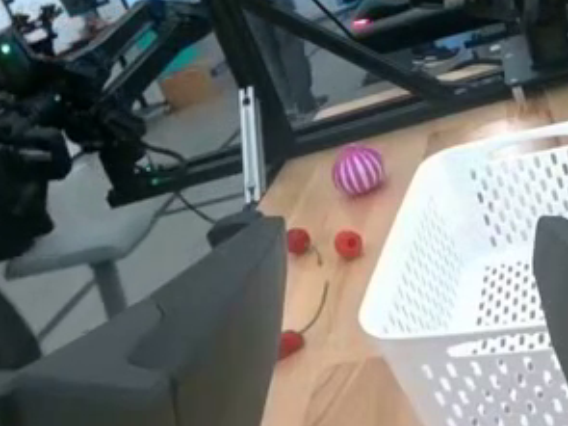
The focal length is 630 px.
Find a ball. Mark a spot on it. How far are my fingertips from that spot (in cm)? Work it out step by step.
Where the fingertips would meet: pixel (421, 235), depth ≈ 10.9 cm
Ball: pixel (359, 174), depth ≈ 63.1 cm
Ahead = object depth − fingertip depth = 63.1 − 10.9 = 52.2 cm
Right of the fingertips ≈ -1.2 cm
Down from the fingertips ≈ 2.7 cm
Total distance = √(ahead² + right² + down²) = √(52.2² + (-1.2)² + 2.7²) = 52.3 cm
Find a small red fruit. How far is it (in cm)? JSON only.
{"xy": [347, 238], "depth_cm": 52.1}
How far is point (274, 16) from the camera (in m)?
0.76
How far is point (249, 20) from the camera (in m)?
0.77
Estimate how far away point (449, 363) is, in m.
0.26
